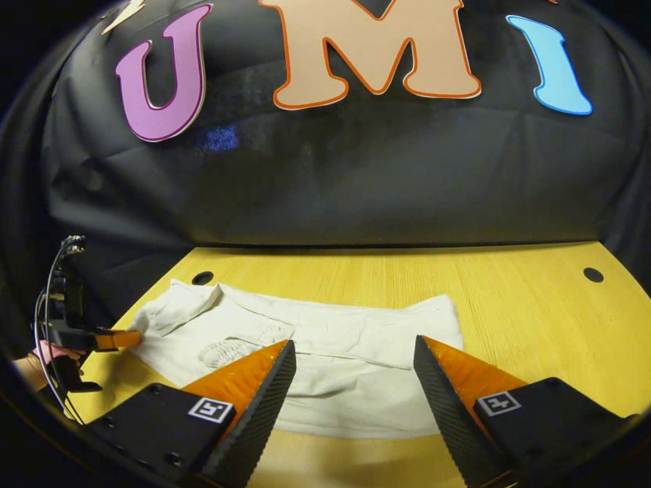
### Guess how far pixel [345, 63] is from the lens.
1. 271 millimeters
2. 177 millimeters
3. 416 millimeters
4. 637 millimeters
1.

### Guess how far pixel [380, 88] is from the lens.
1. 1075 millimeters
2. 291 millimeters
3. 449 millimeters
4. 695 millimeters
2.

### Guess how far pixel [365, 100] is from the lens.
1. 307 millimeters
2. 651 millimeters
3. 1382 millimeters
4. 2932 millimeters
1.

### Guess how far pixel [478, 401] is from the lens.
1. 31 millimeters
2. 128 millimeters
3. 260 millimeters
4. 63 millimeters
4.

### Guess how far pixel [304, 238] is from the lens.
1. 482 millimeters
2. 220 millimeters
1.

